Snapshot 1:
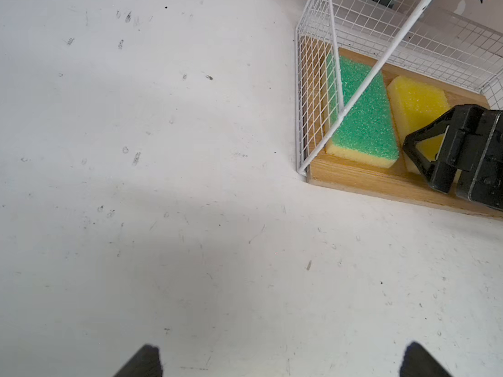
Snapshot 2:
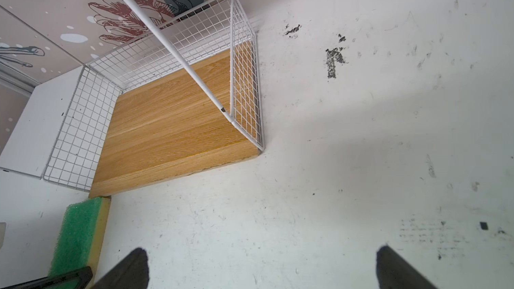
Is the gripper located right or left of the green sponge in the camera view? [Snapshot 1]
Left.
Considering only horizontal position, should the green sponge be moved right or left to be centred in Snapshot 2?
Right.
